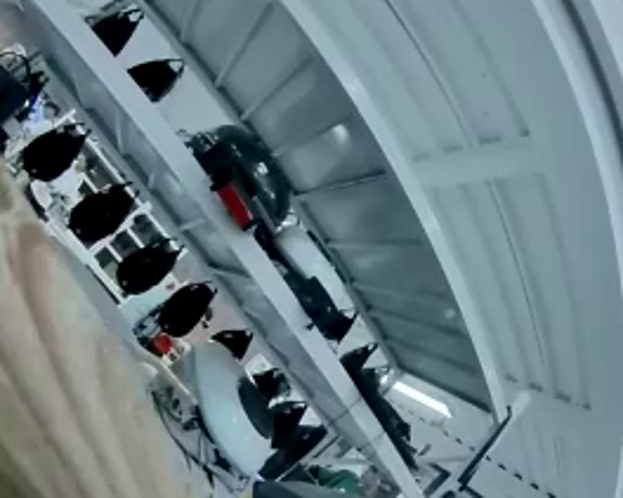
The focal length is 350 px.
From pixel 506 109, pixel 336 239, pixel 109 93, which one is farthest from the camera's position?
pixel 506 109

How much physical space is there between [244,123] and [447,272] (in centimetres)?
85.6

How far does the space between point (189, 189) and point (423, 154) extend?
6.245 ft

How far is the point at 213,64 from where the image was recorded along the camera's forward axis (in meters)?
1.188

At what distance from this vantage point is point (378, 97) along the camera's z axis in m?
2.199

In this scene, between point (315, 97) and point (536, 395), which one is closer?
point (315, 97)

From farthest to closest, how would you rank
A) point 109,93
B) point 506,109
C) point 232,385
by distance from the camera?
point 506,109
point 232,385
point 109,93

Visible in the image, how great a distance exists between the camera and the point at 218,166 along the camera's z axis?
658mm

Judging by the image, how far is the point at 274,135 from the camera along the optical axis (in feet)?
4.110

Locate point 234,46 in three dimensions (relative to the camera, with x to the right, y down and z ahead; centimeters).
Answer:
(-20.2, -62.4, 103.3)

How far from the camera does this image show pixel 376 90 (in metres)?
2.169

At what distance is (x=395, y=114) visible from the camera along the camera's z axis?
2.194 meters

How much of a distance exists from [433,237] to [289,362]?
74.5 cm

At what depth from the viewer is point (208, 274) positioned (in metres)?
1.245

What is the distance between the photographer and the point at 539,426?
9.440 ft

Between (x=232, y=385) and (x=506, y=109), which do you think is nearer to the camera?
(x=232, y=385)

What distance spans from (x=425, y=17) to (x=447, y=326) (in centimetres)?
141.9

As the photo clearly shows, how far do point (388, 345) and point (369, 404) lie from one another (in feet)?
2.457

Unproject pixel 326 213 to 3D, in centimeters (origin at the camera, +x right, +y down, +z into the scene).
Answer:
(5.8, -13.0, 135.7)

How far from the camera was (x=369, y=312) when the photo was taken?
1610 millimetres

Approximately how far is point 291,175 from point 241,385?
808 millimetres

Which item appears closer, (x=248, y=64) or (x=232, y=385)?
(x=232, y=385)

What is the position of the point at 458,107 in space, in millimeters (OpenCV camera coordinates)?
(770, -732, 1865)
